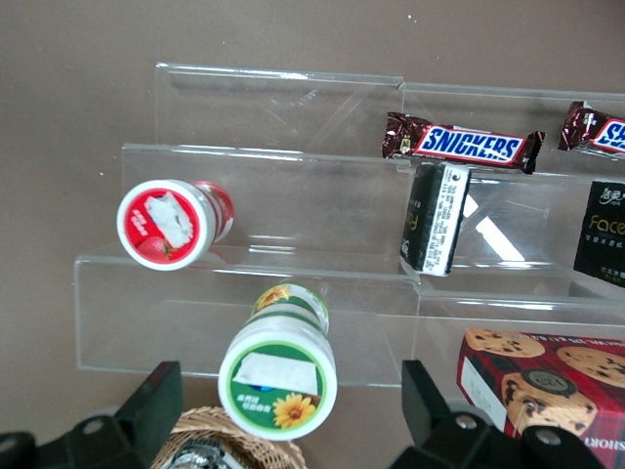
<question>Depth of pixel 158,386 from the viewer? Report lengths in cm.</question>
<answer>11.8 centimeters</answer>
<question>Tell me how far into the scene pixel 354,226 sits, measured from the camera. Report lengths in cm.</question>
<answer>39.0 centimeters</answer>
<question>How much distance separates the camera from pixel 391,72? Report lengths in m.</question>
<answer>0.371 meters</answer>
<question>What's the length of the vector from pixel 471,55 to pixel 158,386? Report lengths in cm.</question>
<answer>39.3 centimeters</answer>
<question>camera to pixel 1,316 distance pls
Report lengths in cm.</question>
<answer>40.6 centimeters</answer>
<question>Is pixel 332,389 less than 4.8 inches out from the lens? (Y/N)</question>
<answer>N</answer>
